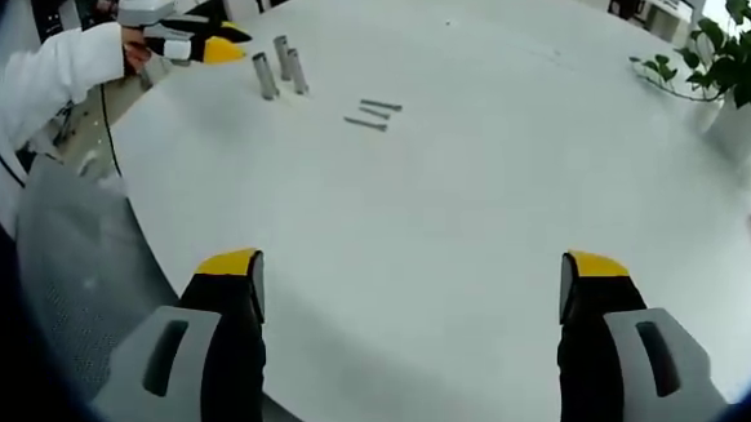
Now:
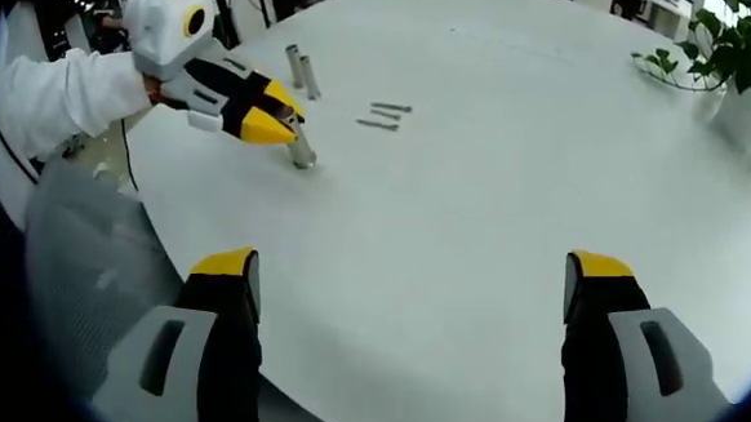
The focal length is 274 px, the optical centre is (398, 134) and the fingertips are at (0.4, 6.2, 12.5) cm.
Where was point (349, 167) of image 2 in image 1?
[336, 166]
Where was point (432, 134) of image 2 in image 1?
[424, 132]
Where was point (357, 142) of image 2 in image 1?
[346, 140]
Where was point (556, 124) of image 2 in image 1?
[552, 130]
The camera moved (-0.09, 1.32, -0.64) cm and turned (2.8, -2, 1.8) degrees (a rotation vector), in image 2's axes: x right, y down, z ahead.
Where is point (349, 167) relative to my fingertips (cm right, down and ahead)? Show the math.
In image 1: (336, 166)
Lens distortion: small
With the camera's turn undone = (336, 166) rotated by (-2.8, 2, -1.8) degrees = (347, 181)
Shift in y = 181 - 167 = 14 px
Pixels from centre = 181 - 134 = 47 px
Depth = (focal length * move down - pixels from centre * move ahead) / shift = (274 * 1.32 - 47 * (-0.64)) / 14 = (361.68 - (-30.08)) / 14 = 391.76 / 14 = 28.0 cm
Right of the camera: about -5.2 cm
Down from the camera: about 3.4 cm
From the fingertips = (right, down, depth) - fingertips = (-5.2, 3.4, 28.0) - (0.4, 6.2, 12.5) = (-5.6, -2.8, 15.5) cm
Between the fingers? no
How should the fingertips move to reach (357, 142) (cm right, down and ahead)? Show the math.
In image 1: (346, 140)
Lens distortion: small
With the camera's turn undone = (346, 140) rotated by (-2.8, 2, -1.8) degrees = (356, 155)
Shift in y = 155 - 142 = 13 px
Pixels from centre = 155 - 134 = 21 px
Depth = (focal length * move down - pixels from centre * move ahead) / shift = (274 * 1.32 - 21 * (-0.64)) / 13 = (361.68 - (-13.44)) / 13 = 375.12 / 13 = 28.9 cm
Right of the camera = (x - centre x) * depth / focal length = (357 - 398) * 28.9 / 274 = -4.3 cm
Down from the camera = (y - centre y) * depth / focal length = (142 - 134) * 28.9 / 274 = 0.8 cm
From the fingertips = (right, down, depth) - fingertips = (-4.3, 0.8, 28.9) - (0.4, 6.2, 12.5) = (-4.7, -5.4, 16.4) cm
Between the fingers? no
